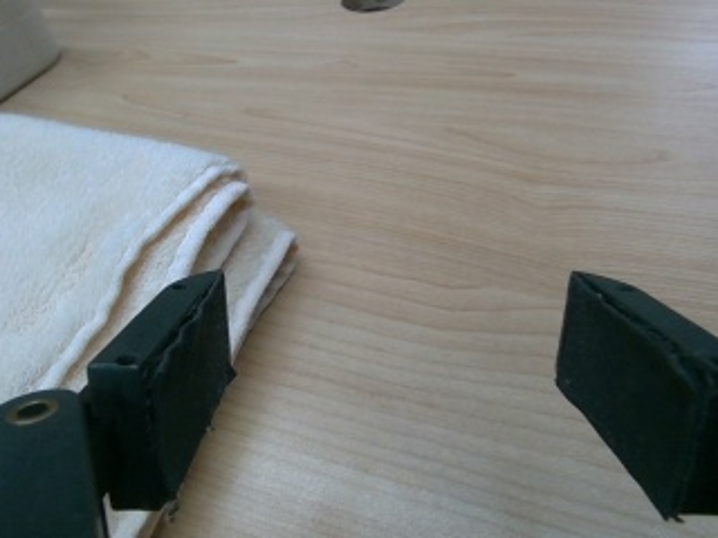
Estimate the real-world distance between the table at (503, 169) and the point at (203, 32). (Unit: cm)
About 25.5 cm.
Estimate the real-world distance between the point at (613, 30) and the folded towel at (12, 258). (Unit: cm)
About 32.5 cm.
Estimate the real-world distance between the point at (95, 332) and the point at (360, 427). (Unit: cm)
About 8.0 cm.
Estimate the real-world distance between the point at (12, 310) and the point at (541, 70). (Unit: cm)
About 26.8 cm.
